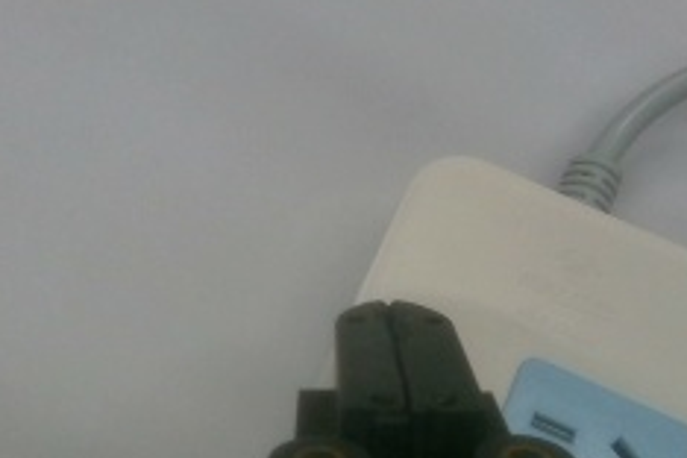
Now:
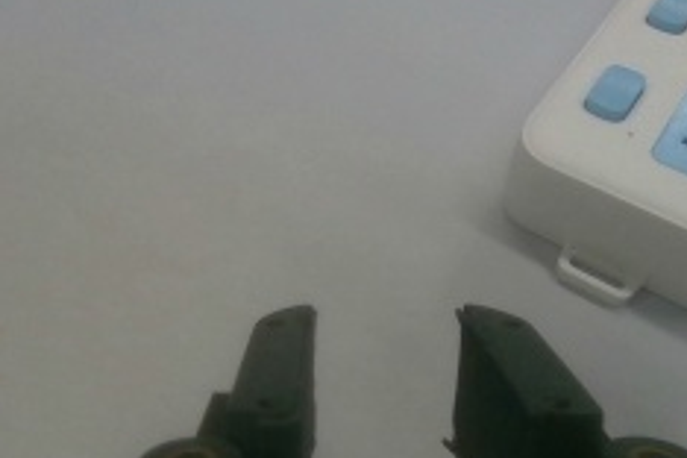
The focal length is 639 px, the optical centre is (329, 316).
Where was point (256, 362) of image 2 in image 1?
on the gripper
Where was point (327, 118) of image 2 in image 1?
out of view
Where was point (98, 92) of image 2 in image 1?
out of view
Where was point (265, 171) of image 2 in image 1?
out of view
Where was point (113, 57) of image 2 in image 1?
out of view
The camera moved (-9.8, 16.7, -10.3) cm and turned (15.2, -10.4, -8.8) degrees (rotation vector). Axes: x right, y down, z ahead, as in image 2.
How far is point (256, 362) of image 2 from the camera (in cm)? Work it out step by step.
Same point in image 1: it moves with the camera, so can't triangulate
Depth ≈ 8.7 cm
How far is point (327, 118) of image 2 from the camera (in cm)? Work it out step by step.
Same point in image 1: out of view, so can't triangulate
Depth ≈ 21.2 cm
